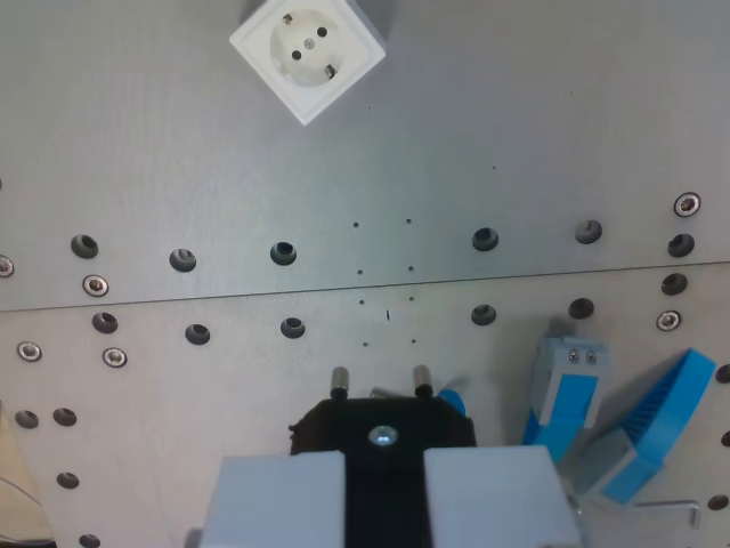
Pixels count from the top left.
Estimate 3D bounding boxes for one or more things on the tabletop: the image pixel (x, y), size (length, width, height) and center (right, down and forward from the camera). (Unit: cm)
grey and blue block: [570, 375], [9.5, 4.3, 4.3], [14.4, 8.6, 51.0] cm
grey and blue block: [613, 469], [13.8, 3.3, 4.1], [21.4, 12.0, 52.9] cm

